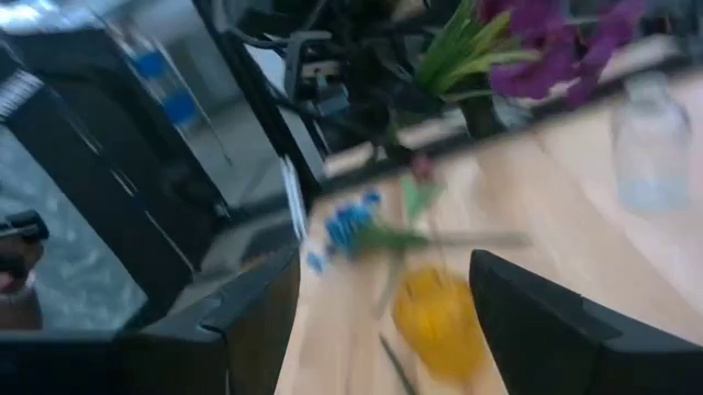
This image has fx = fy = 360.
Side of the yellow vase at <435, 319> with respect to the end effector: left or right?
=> Right
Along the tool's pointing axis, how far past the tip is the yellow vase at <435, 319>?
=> About 13.3 centimetres
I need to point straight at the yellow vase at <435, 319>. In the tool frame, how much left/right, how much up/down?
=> 5.4 centimetres to the right, 13.2 centimetres down
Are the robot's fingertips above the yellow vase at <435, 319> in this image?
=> Yes
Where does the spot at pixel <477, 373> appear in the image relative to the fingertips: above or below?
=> Below
